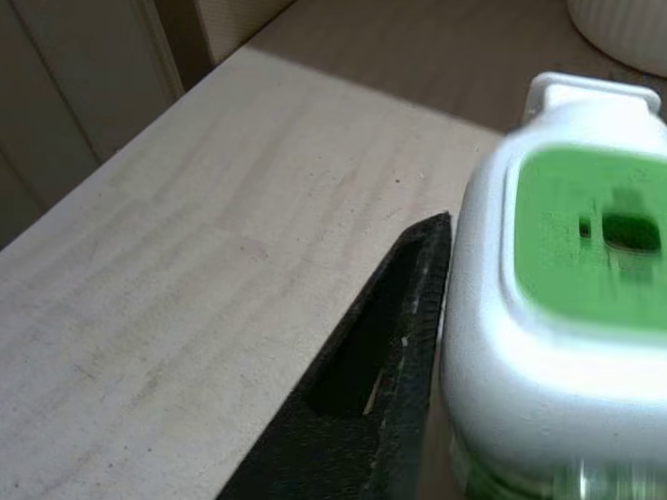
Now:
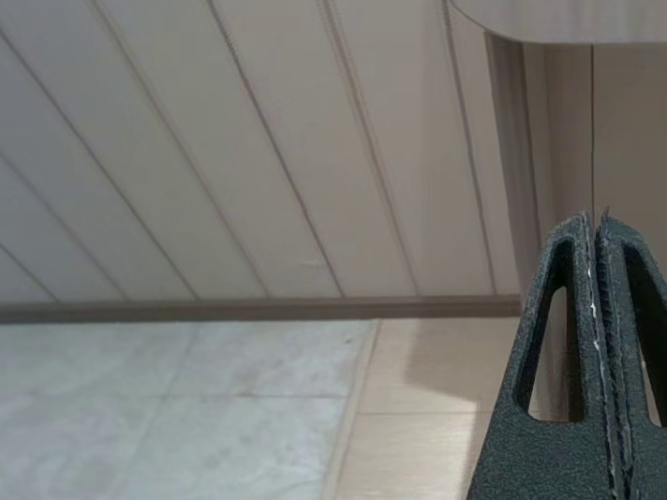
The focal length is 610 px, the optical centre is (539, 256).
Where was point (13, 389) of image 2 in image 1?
out of view
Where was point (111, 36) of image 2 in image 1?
out of view
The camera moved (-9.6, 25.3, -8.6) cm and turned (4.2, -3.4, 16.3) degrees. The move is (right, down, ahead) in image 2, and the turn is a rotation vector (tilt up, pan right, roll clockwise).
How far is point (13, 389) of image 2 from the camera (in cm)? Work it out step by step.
Same point in image 1: out of view, so can't triangulate
Depth by eye ≈ 94.0 cm
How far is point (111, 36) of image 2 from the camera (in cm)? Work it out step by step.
Same point in image 1: out of view, so can't triangulate
Depth by eye ≈ 66.7 cm
